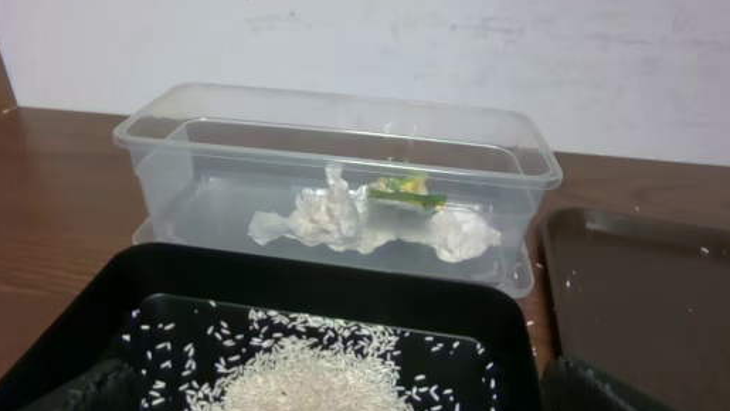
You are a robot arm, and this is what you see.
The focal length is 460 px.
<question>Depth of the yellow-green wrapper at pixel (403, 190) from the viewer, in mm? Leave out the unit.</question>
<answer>330</answer>
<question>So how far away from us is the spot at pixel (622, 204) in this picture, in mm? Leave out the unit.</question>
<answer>502</answer>
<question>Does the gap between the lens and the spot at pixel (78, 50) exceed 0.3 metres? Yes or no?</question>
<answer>yes</answer>
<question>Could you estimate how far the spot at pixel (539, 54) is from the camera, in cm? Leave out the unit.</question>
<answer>56.0</answer>
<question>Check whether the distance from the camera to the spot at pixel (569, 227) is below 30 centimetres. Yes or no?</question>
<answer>no</answer>
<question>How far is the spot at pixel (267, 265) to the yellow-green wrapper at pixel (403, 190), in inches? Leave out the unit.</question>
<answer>4.3</answer>
